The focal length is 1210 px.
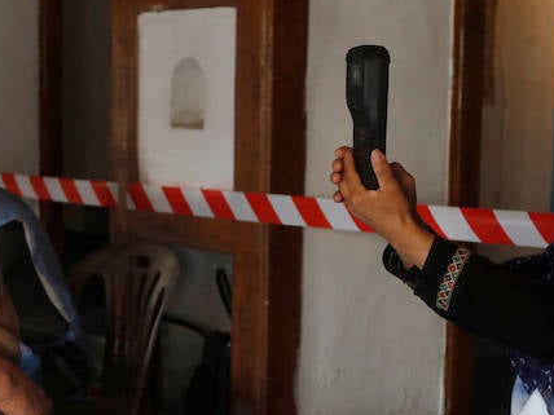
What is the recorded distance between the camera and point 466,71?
13.7ft

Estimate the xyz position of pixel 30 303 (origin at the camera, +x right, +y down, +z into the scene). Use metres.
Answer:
(-0.76, 0.30, 3.76)

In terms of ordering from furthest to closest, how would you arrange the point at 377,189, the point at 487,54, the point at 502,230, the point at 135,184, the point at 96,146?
the point at 96,146 > the point at 487,54 > the point at 135,184 > the point at 502,230 > the point at 377,189

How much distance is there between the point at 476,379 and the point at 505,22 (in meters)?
3.73

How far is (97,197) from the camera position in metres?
4.83

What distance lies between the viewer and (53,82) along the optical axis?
22.6 ft

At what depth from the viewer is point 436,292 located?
193 cm

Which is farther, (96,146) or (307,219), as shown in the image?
(96,146)

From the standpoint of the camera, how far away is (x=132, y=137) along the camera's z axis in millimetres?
4519

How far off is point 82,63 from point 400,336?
7.95 meters

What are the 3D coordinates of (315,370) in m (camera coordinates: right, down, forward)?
(0.13, 0.55, 4.03)

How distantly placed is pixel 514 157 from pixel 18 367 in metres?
7.90

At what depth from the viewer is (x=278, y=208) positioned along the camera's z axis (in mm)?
3827

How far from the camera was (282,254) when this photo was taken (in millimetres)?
3901

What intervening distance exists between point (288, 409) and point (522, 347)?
82.7 inches

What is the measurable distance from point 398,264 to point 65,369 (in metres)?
2.04

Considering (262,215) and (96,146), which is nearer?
(262,215)

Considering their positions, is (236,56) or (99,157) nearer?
(236,56)

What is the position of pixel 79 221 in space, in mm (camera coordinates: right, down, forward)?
(-1735, 126, 10671)

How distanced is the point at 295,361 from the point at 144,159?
3.33ft

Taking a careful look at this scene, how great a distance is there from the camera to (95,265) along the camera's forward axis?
166 inches

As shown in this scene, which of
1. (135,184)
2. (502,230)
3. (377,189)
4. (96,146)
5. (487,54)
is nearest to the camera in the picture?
(377,189)

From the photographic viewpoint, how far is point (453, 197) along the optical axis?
13.9 feet
